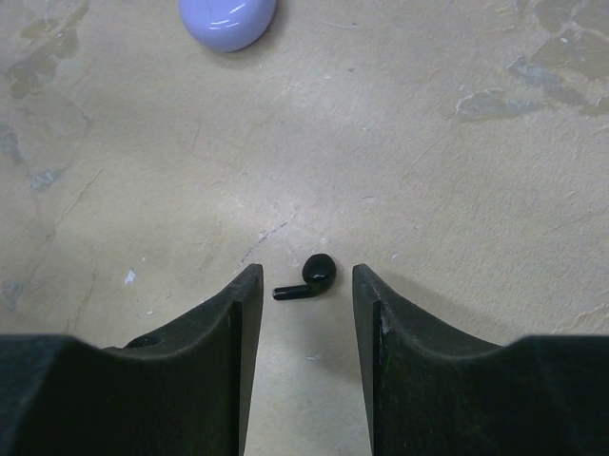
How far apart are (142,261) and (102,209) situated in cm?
4.1

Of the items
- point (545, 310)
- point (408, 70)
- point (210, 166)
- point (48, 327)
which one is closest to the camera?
point (545, 310)

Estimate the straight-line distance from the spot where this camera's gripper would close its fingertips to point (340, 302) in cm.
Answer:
3.0

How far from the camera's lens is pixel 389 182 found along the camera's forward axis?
0.553 ft

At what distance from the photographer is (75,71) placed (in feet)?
0.725

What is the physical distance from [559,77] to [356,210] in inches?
3.97

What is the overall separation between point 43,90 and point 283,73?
0.156m

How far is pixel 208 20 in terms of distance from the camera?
0.579ft

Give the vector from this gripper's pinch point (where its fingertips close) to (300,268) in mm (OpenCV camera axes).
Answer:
(-4, 1, 27)

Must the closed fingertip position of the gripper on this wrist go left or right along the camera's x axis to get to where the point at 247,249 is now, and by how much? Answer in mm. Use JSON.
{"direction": "left", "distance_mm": 30}

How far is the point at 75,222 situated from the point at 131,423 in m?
0.203

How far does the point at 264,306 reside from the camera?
180 millimetres

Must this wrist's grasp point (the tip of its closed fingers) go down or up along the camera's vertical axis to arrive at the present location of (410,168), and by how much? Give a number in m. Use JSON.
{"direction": "up", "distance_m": 0.045}

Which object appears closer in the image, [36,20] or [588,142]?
[588,142]

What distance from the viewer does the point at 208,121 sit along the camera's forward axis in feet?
0.639

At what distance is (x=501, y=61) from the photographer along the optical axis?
0.160 meters

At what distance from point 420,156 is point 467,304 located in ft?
0.221

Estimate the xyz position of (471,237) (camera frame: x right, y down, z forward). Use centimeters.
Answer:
(6.8, 0.2, 15.8)

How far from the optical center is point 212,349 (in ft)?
0.237

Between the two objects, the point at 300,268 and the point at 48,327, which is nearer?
the point at 300,268

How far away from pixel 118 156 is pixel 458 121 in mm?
179

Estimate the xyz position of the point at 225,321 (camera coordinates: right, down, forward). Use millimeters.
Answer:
(-20, 21, 89)

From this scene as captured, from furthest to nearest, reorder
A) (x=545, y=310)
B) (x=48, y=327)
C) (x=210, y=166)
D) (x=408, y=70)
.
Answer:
1. (x=48, y=327)
2. (x=210, y=166)
3. (x=408, y=70)
4. (x=545, y=310)

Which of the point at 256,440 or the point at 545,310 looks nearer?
the point at 545,310

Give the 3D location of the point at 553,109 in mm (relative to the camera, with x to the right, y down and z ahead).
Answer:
(101, -51, 153)

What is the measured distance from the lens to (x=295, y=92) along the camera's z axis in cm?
18.3

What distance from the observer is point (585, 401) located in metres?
0.032
